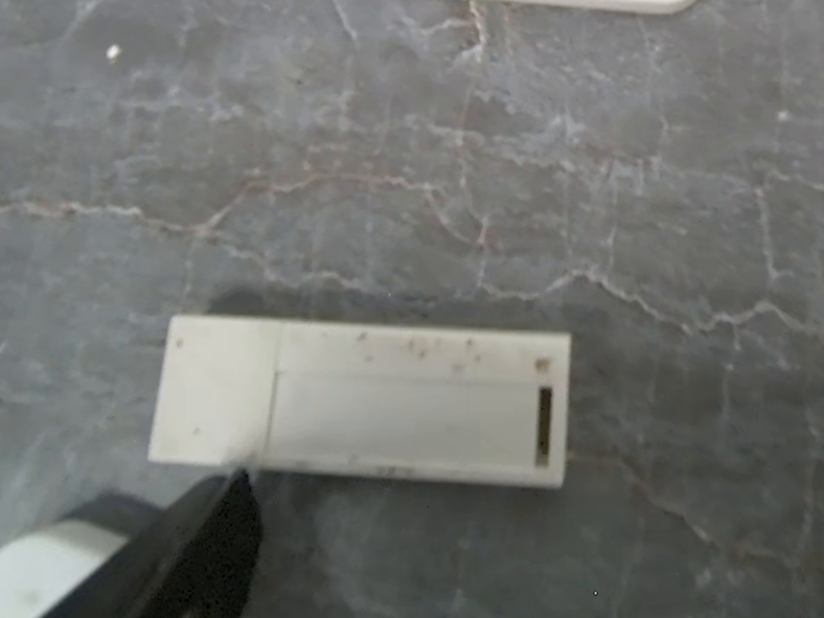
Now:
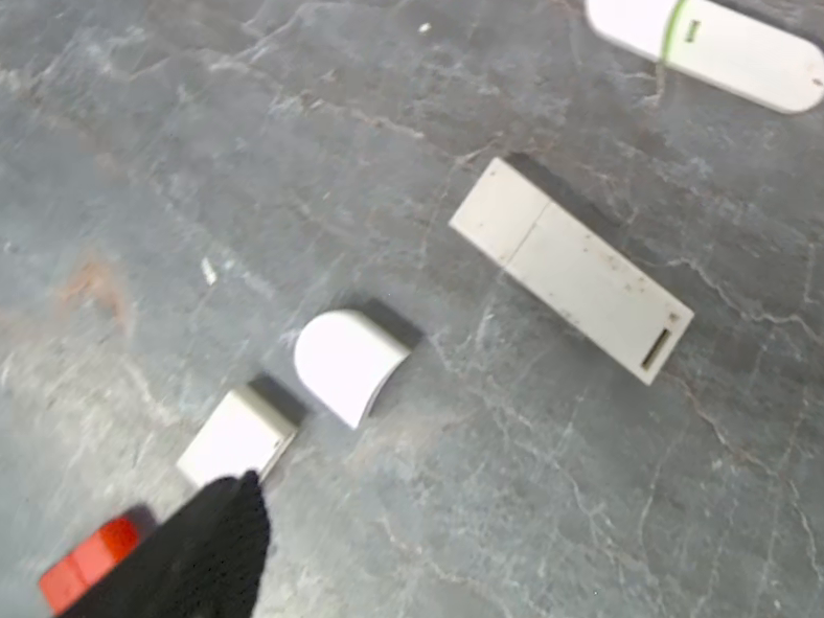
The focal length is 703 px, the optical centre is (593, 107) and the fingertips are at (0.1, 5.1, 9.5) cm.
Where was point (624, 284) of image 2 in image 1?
[451, 366]
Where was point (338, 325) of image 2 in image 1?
[35, 556]
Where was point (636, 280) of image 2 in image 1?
[467, 351]
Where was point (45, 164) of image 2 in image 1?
out of view
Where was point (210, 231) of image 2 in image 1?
out of view
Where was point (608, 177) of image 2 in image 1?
[433, 185]
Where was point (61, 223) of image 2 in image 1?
out of view
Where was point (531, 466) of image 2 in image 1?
out of view
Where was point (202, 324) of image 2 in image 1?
out of view
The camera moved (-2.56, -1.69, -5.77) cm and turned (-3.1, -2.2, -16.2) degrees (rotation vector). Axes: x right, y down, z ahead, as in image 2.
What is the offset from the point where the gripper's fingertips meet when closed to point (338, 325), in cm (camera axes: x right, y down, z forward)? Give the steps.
In image 1: (35, 556)
Lens distortion: small
With the camera's turn undone = (35, 556) rotated by (3.1, 2.2, 16.2) degrees = (0, 334)
Disparity in x = 0 − 338 = -338 px
Pixels from centre = 0 − 593 = -593 px
Depth = (focal length × move right − pixels from centre × move ahead) ÷ disparity = (703 × (-2.56) − (-593) × (-5.77)) ÷ (-338) = (-1799.68 − 3421.61) ÷ (-338) = -5221.29 ÷ (-338) = 15.4 cm
Right of the camera ≈ -5.6 cm
Down from the camera ≈ 4.5 cm
Offset = (right, down, depth) − fingertips = (-5.6, 4.5, 15.4) − (0.1, 5.1, 9.5) = (-5.7, -0.6, 5.9) cm
Would closing now pinch that exact spot? no
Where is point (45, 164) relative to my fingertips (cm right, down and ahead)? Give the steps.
In image 1: out of view, so can't triangulate
Depth ≈ 16.6 cm
Right of the camera = (x − centre x) × depth ÷ focal length = (45 − 593) × 16.6 ÷ 703 = -12.9 cm
Down from the camera = (y − centre y) × depth ÷ focal length = (164 − 107) × 16.6 ÷ 703 = 1.3 cm
Offset = (right, down, depth) − fingertips = (-12.9, 1.3, 16.6) − (0.1, 5.1, 9.5) = (-13.0, -3.8, 7.1) cm
Would closing now pinch that exact spot? no
